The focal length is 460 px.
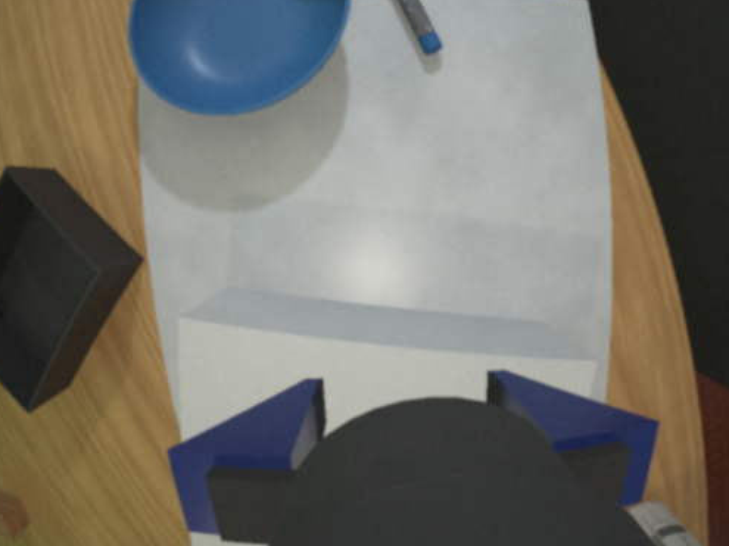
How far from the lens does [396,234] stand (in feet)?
0.931

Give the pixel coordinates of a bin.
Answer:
(39, 283)

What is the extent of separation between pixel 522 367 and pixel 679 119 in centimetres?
51.3

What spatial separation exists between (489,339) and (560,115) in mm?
156

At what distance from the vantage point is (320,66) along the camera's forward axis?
228 millimetres

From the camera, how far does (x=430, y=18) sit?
0.261m

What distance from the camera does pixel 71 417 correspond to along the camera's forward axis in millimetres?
314

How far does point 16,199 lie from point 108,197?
7.3 cm

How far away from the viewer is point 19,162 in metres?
0.281

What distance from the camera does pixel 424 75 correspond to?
0.877 feet

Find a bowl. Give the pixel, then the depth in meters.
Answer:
(239, 12), 0.258 meters

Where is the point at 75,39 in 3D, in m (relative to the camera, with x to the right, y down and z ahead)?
(-0.222, -0.174, 0.265)

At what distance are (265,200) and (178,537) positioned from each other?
29.9 cm

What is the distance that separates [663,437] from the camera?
306 millimetres

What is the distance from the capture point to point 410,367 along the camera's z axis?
21.1 centimetres

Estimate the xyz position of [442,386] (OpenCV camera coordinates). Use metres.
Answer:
(0.037, 0.055, 0.212)

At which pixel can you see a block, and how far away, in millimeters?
(6, 514), 306 millimeters
